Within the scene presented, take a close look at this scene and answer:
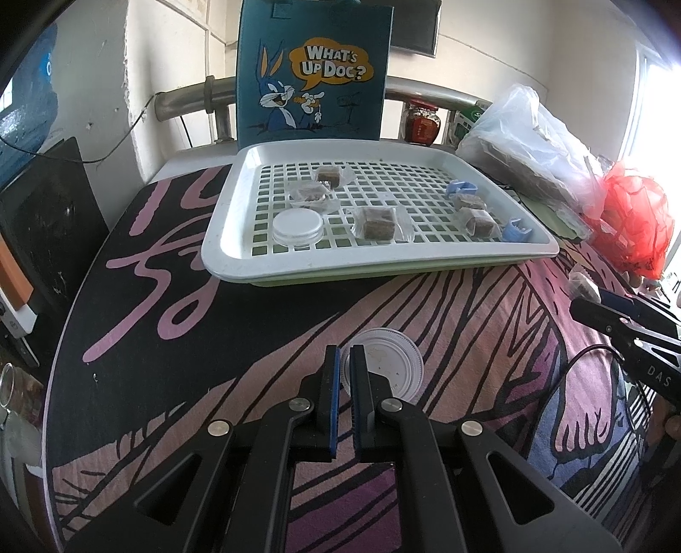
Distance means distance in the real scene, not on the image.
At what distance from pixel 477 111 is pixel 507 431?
0.614 m

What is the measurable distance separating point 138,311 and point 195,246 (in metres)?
0.076

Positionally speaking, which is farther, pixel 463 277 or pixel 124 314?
pixel 463 277

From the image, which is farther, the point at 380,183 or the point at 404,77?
the point at 404,77

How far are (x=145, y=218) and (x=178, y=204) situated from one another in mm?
44

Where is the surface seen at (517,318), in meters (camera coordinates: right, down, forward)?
(0.138, 0.026, 0.172)

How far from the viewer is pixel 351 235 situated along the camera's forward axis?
20.5cm

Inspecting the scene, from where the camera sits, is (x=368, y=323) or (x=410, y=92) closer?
(x=368, y=323)

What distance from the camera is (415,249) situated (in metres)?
0.156

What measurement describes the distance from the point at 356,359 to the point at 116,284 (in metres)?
0.204

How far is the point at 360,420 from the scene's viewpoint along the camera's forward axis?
0.244 feet

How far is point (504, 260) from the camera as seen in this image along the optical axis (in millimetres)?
171

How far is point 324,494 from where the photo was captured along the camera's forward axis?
3.58 inches

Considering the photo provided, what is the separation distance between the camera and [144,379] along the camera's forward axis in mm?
115

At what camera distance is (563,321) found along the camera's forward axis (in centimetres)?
17.1

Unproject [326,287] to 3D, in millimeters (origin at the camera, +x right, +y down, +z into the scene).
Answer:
(-11, 1, 179)

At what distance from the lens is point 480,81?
1.270 meters
